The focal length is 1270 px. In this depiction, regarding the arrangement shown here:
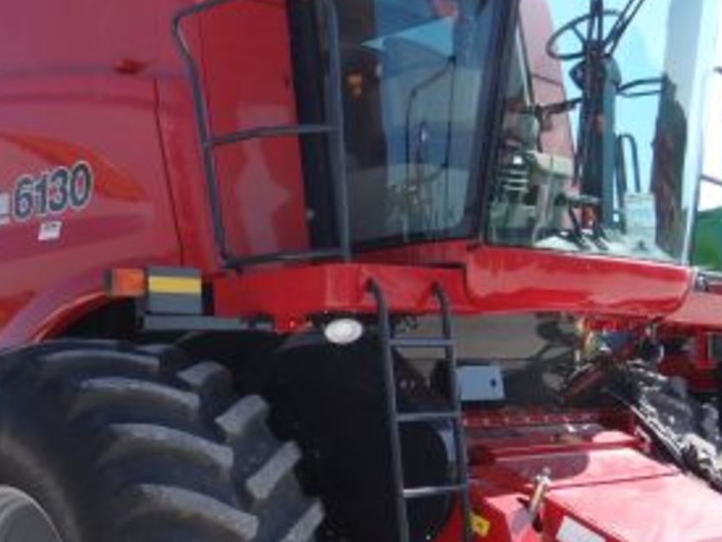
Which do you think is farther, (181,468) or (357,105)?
(357,105)

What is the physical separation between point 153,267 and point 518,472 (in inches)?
49.3

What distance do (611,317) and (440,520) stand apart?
48.7 inches

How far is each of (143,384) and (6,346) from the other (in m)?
0.95

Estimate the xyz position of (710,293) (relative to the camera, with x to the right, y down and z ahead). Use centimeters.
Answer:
(132, 9, 487)

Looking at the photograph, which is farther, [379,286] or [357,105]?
[357,105]

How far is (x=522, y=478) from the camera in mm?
3781

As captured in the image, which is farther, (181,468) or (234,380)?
(234,380)

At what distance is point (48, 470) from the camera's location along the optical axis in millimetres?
3242

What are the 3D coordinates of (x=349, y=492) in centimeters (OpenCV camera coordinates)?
(-3, 64, 367)

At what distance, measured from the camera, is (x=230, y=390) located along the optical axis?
3408 millimetres

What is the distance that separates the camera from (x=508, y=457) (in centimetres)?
395

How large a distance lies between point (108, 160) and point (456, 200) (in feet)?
3.86

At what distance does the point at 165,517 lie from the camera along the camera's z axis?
3044 mm

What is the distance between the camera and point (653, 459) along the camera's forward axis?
444cm

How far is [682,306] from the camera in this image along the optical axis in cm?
466

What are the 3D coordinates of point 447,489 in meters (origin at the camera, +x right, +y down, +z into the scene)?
(0.23, 0.59, 3.40)

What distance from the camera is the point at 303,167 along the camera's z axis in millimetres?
4159

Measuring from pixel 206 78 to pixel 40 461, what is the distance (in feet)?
4.61

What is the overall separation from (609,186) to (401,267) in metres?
0.88

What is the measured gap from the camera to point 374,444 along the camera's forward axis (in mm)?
3649
